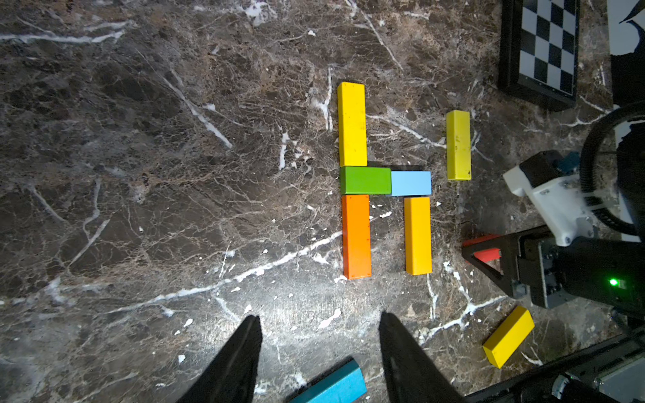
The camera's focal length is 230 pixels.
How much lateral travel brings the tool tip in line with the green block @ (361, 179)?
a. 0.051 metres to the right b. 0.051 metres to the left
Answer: a
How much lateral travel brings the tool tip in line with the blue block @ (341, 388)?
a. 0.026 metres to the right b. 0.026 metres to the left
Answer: a
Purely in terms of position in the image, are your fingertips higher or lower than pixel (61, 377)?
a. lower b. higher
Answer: b
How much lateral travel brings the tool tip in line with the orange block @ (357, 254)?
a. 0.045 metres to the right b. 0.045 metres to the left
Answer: a
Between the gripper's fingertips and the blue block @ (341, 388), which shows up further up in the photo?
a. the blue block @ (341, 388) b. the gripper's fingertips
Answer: b
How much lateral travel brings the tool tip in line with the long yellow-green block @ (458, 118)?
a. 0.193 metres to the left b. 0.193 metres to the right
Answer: b
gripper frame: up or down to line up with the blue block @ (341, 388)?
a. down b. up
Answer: a
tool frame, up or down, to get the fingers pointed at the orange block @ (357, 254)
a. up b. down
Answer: b
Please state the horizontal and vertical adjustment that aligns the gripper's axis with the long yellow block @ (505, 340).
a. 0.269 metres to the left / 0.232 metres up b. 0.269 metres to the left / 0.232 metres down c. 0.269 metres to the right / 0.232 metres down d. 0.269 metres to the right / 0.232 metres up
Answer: c
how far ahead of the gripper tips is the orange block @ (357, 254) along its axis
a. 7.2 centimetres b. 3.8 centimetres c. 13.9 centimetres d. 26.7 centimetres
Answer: c
